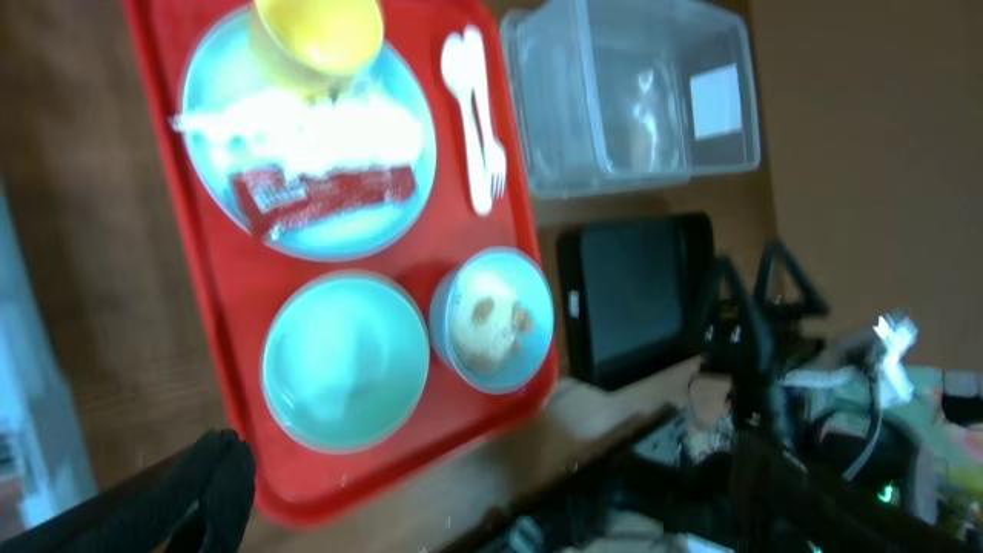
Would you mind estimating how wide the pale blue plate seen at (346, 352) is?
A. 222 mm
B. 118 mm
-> B. 118 mm
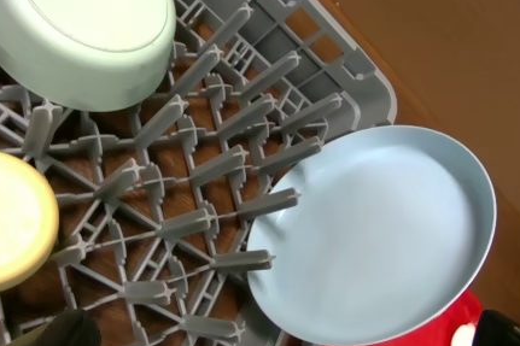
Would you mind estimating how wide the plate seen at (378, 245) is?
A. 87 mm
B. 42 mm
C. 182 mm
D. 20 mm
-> C. 182 mm
